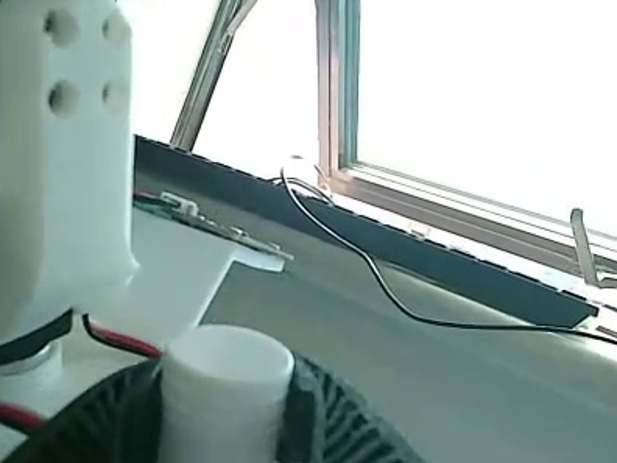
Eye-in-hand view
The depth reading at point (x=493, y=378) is 441 mm.
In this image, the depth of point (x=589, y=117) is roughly 858 mm.
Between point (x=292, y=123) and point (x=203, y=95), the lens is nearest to point (x=203, y=95).
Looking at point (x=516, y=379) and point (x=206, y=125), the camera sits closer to point (x=516, y=379).
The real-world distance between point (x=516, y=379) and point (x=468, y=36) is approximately 606 mm.
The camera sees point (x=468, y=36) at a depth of 927 mm.
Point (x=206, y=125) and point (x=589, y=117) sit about 464 mm from each other.
